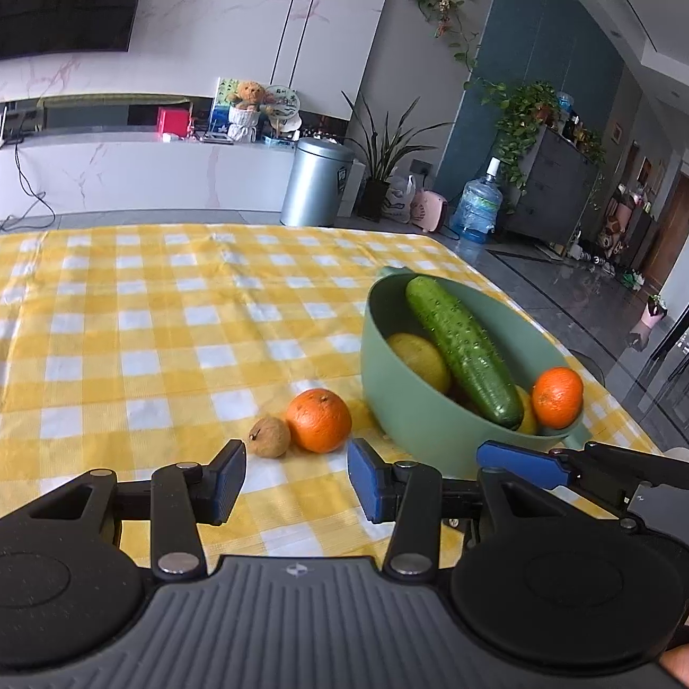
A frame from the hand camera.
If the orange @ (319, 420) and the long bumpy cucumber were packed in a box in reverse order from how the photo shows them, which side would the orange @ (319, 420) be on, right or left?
right
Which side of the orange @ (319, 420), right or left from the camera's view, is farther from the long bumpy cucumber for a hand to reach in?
left
